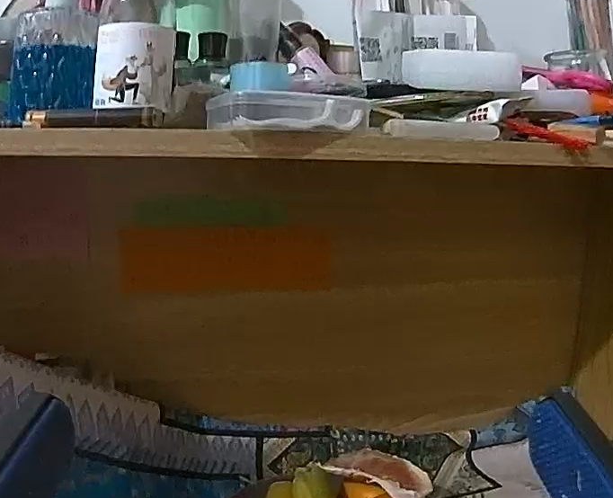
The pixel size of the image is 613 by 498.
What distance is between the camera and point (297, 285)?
54.3 centimetres

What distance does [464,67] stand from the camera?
1.179 ft

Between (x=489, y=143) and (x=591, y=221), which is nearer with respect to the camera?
(x=489, y=143)

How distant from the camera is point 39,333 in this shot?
0.495 meters

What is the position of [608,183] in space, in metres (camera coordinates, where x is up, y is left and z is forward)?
(0.073, -0.342, 0.558)

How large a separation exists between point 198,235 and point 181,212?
0.027 metres

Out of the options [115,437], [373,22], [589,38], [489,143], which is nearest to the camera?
[489,143]

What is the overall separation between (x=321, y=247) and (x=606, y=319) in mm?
340

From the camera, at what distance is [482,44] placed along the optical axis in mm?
563

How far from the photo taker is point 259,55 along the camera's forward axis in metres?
0.394

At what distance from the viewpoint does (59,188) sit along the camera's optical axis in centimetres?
47.9

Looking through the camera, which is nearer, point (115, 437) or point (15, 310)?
point (115, 437)

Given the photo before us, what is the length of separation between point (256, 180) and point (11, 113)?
0.254 m

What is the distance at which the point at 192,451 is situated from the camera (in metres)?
0.502

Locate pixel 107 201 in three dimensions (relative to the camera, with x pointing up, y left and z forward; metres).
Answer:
(0.044, 0.186, 0.492)

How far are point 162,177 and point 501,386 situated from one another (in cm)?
44.7

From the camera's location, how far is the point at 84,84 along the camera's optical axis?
1.026ft

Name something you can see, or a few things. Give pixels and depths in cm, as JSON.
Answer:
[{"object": "wooden shelf", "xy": [248, 146], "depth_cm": 29.8}]
